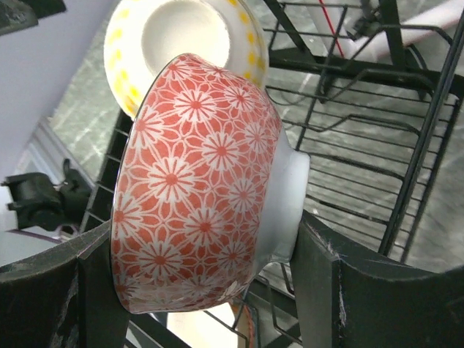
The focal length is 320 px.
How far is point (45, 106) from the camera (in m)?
0.743
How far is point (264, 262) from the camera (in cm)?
11.6
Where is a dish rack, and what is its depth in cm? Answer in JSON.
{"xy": [369, 113], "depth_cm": 39.4}
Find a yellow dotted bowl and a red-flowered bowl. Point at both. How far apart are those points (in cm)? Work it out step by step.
Yellow dotted bowl: pixel (162, 27), depth ≈ 18.3 cm
Red-flowered bowl: pixel (211, 182), depth ≈ 9.6 cm
Offset in the image plane ≈ 9.3 cm
Depth offset = 18.3 - 9.6 = 8.7 cm
Distance = √(offset in the image plane² + depth offset²) = √(9.3² + 8.7²) = 12.7 cm
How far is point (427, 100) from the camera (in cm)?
36.2
